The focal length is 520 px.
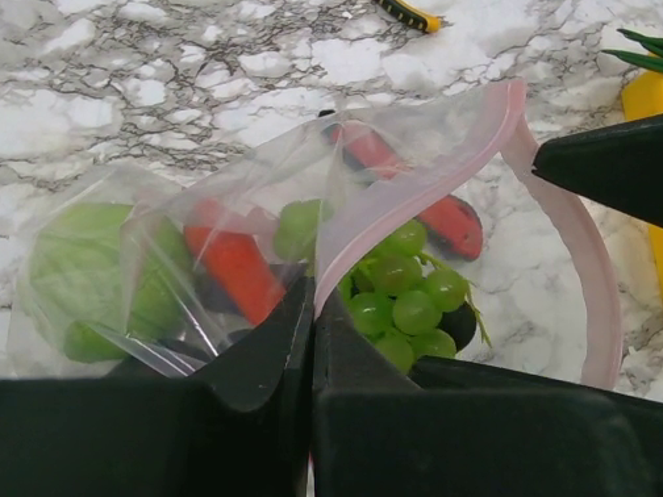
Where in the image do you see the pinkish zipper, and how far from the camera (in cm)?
(412, 195), 14.1 cm

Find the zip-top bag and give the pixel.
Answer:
[175,241]

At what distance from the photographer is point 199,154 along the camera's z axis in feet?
1.252

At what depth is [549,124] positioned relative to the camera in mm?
433

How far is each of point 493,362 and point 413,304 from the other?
0.211 m

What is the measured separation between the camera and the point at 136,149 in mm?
375

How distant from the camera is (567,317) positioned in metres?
0.406

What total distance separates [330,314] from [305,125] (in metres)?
0.303

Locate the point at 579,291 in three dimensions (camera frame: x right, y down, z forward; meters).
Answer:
(0.199, 0.034, 0.411)

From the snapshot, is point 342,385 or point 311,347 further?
point 311,347

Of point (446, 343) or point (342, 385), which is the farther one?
point (446, 343)

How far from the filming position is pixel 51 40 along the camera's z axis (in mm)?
379

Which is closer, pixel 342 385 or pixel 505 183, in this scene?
pixel 342 385

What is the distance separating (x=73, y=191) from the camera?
363 mm

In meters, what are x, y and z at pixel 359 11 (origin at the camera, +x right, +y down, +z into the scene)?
(0.024, -0.198, 0.422)

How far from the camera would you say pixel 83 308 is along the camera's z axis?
331 mm

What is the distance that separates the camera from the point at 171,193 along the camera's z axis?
1.213 feet

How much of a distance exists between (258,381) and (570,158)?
13.1 centimetres
